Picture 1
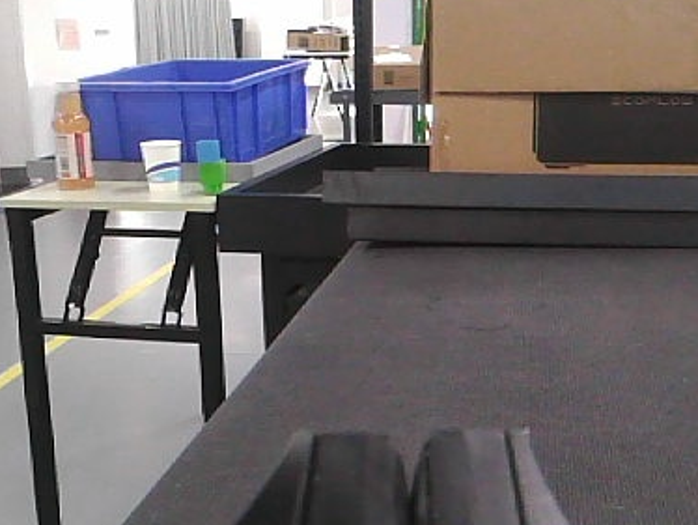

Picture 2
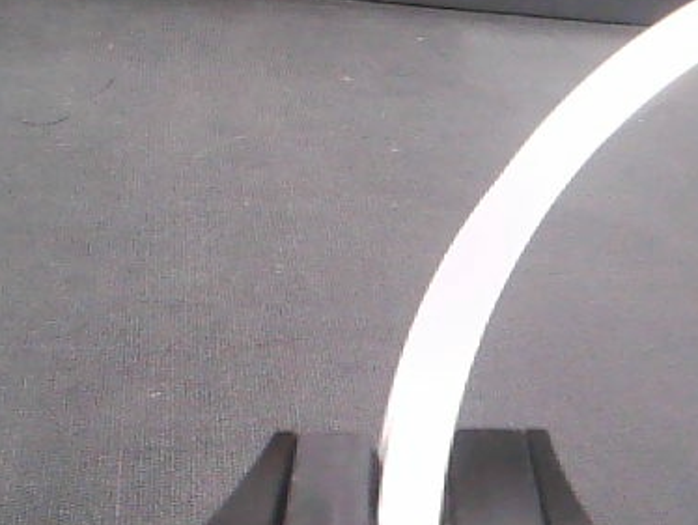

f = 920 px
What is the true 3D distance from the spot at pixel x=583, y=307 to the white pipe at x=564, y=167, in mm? 503 mm.
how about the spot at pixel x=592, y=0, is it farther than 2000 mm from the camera No.
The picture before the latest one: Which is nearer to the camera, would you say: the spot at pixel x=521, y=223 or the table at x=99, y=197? The spot at pixel x=521, y=223.
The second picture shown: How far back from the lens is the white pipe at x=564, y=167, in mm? 115 mm.
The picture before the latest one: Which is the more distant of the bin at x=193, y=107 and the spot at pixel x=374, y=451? The bin at x=193, y=107.
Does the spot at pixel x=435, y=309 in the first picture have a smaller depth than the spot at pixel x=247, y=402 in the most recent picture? No.
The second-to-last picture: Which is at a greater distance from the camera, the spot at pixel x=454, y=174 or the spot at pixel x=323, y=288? The spot at pixel x=454, y=174.
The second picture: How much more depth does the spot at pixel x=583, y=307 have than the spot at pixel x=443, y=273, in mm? 484 mm.
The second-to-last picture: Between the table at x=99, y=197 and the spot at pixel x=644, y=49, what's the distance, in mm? 1111 mm.
